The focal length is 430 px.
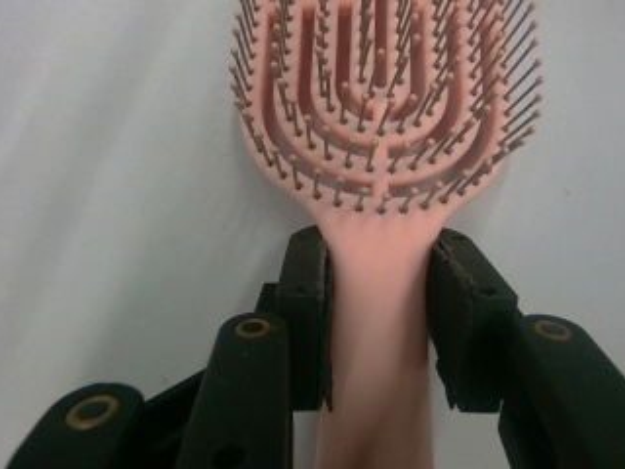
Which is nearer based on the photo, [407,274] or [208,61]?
[407,274]

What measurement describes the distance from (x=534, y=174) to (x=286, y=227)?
71mm

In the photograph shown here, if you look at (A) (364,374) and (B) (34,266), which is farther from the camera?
(B) (34,266)

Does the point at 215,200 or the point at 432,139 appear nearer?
the point at 432,139

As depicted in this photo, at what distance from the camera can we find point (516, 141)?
0.311 feet

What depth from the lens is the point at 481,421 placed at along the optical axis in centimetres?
10.2

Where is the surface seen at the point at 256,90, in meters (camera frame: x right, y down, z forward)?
(-0.012, -0.032, 0.095)

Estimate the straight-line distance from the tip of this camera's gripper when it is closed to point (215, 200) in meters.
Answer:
0.048

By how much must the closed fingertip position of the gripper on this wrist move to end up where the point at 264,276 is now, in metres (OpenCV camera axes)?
(-0.030, 0.004, 0.004)

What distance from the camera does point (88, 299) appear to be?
11.9 cm

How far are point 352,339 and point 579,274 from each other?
0.234 ft

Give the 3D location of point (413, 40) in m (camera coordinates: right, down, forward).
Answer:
(0.022, -0.042, 0.091)

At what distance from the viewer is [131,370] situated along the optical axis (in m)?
0.115

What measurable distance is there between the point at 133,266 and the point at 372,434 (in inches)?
3.06

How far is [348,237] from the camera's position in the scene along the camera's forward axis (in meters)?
0.086

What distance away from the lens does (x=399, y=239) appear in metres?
0.085

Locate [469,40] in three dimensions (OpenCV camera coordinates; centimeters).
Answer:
(3.5, -4.3, 9.2)

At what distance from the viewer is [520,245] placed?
0.113 metres

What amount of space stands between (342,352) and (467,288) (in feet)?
0.092

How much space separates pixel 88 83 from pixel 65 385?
86 millimetres

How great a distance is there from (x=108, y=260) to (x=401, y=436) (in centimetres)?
8.9

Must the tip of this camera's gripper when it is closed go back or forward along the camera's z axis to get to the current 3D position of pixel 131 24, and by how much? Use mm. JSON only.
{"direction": "forward", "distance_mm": 18}

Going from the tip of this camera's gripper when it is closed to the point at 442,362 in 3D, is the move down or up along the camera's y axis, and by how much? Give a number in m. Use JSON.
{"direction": "down", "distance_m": 0.017}

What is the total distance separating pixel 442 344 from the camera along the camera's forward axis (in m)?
0.081

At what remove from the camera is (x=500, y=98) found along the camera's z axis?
9.0 centimetres
